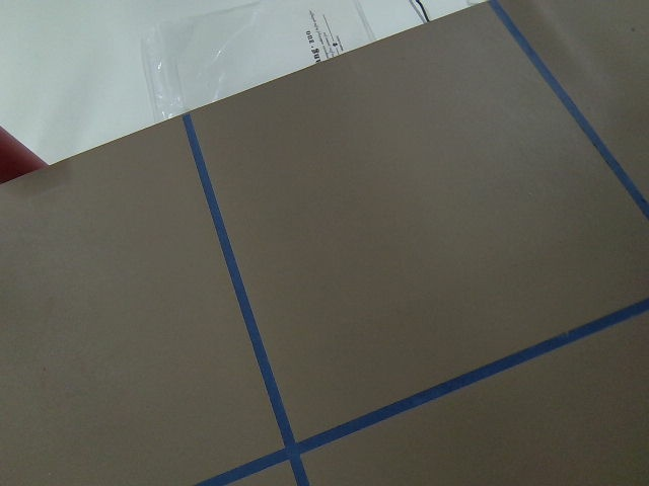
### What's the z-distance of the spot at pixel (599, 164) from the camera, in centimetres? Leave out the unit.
48.5

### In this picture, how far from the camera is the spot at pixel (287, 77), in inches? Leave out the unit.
22.5

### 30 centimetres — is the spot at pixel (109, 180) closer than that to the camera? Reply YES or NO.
NO

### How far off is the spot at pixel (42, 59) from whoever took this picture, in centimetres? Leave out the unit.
77.6

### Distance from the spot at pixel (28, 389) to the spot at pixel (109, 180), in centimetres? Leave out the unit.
23.7

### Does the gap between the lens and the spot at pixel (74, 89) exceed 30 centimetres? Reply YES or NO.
YES

